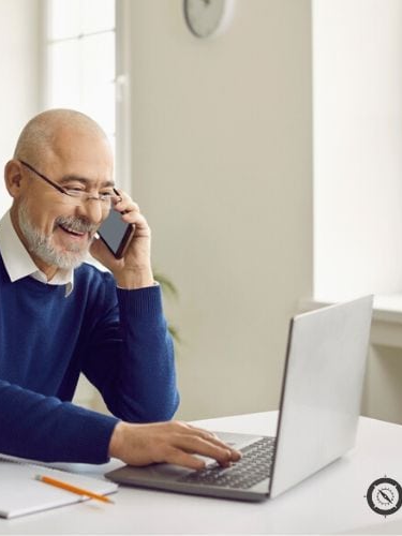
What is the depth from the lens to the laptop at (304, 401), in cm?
152.6
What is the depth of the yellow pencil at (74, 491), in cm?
146.6
